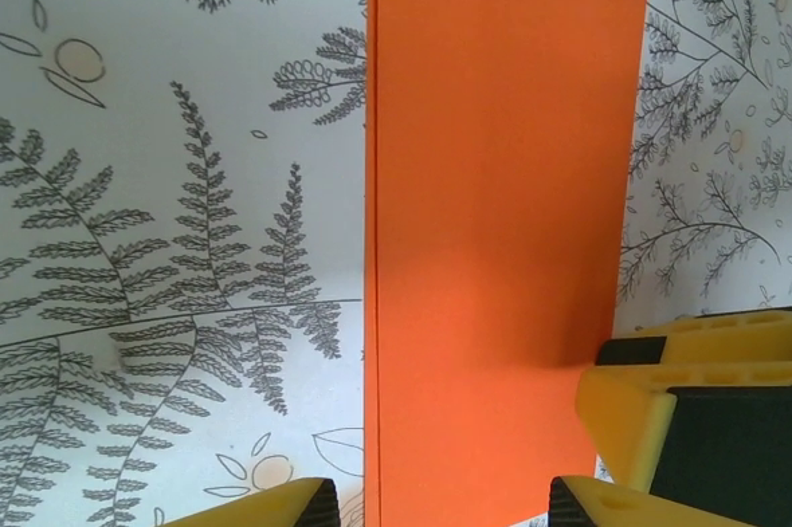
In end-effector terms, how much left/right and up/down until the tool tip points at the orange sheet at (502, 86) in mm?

I'd say 17 millimeters to the right and 64 millimeters up.

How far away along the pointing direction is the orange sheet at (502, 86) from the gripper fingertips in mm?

About 88 millimeters along the axis.

